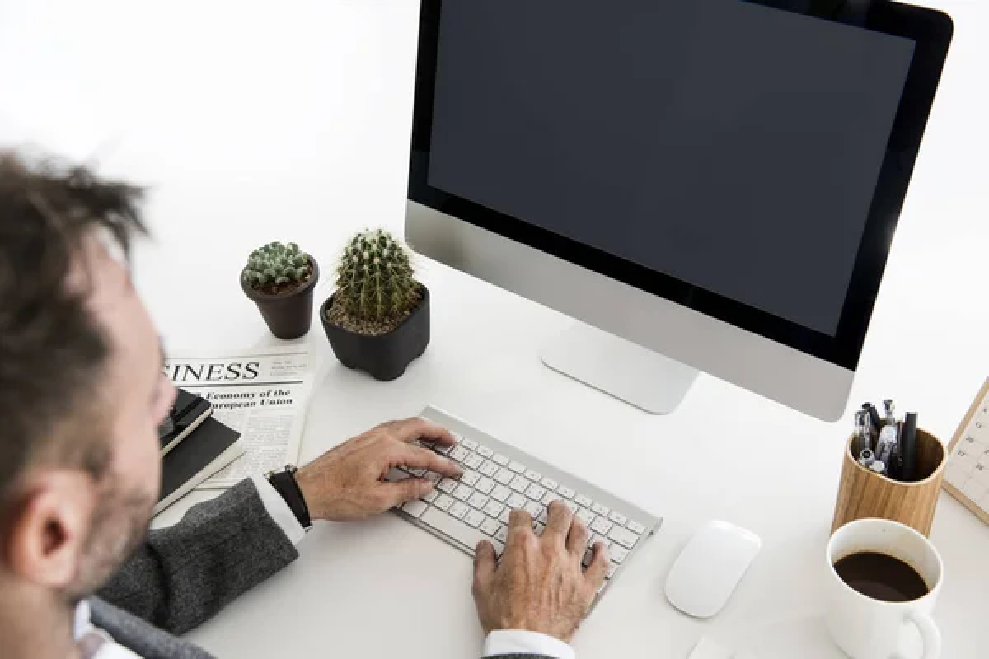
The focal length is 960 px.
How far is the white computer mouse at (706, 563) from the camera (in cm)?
99.3
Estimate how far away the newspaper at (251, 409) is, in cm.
121.4
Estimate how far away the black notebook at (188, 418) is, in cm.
111.2
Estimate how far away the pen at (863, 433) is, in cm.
96.1
